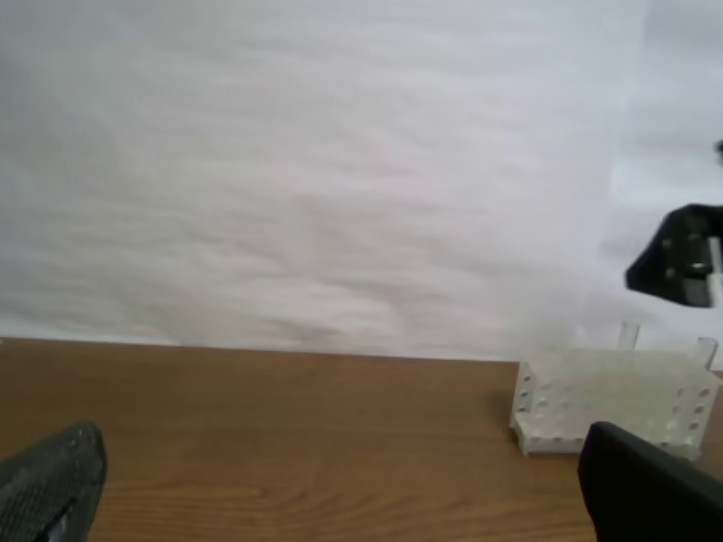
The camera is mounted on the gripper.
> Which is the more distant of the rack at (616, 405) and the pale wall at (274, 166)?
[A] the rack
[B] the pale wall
[B] the pale wall
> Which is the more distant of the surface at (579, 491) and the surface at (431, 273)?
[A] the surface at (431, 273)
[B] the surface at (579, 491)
[A] the surface at (431, 273)
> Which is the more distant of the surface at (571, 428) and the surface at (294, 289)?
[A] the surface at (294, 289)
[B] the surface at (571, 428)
[A] the surface at (294, 289)
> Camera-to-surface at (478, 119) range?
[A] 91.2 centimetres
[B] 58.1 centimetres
[B] 58.1 centimetres
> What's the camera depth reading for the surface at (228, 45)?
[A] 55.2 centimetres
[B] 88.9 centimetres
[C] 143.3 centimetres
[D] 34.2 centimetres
[A] 55.2 centimetres
